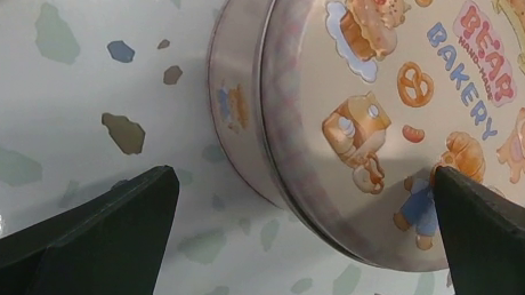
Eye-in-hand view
**Question:** Give me the fingertip distance to the bakery-print lid. Answer in centimetres. Just the number.
**Answer:** 5.4

